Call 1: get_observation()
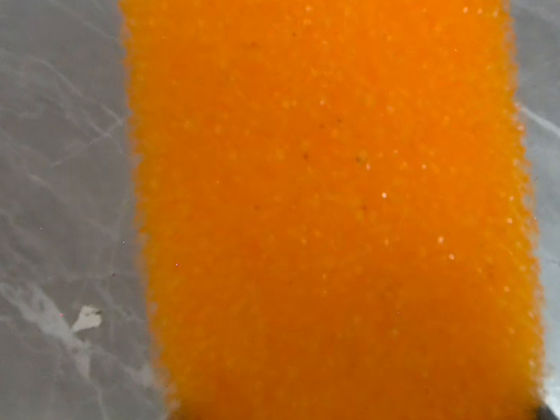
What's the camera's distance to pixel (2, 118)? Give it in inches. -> 5.6in.
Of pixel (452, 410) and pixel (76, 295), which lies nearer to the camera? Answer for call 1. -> Pixel (452, 410).
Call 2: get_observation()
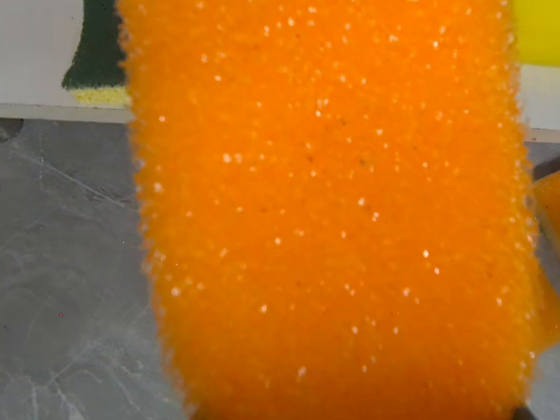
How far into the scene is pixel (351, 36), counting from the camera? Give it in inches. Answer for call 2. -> 3.1in.
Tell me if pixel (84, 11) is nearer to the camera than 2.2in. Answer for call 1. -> No.
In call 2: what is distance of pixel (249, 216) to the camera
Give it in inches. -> 3.3in.
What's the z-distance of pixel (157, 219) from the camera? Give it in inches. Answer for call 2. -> 3.4in.
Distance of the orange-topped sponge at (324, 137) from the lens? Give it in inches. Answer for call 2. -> 3.2in.
